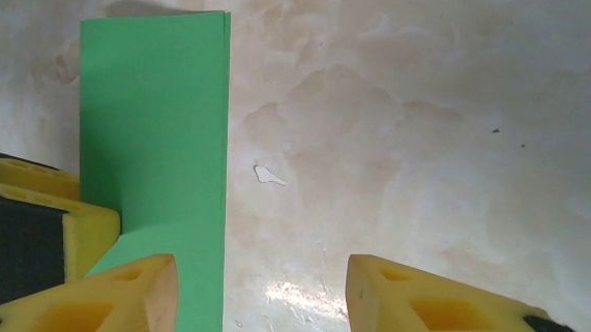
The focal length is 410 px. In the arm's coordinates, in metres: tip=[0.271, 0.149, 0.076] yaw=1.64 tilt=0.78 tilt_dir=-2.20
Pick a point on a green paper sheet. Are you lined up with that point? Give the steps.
Green paper sheet: at (154, 72)
Spot straight below the gripper: (372, 221)
Offset right in the picture: about -0.105 m
Offset up in the picture: about 0.061 m
Picture right, in the arm's axes = (cos(yaw), sin(yaw)) = (cos(1.64), sin(1.64)) = (-0.069, 0.998)
Picture up, in the arm's axes = (-sin(yaw), cos(yaw)) = (-0.998, -0.069)
Move = offset right * picture right + offset up * picture up = -0.105 * (-0.069, 0.998) + 0.061 * (-0.998, -0.069) = (-0.054, -0.109) m
Target = tip + move = (0.271, 0.149) + (-0.054, -0.109) = (0.217, 0.040) m
Distance to move = sqrt((-0.054)^2 + (-0.109)^2) = 0.122 m
Lined up (within 0.02 m)? 0.122 >= 0.02, so no
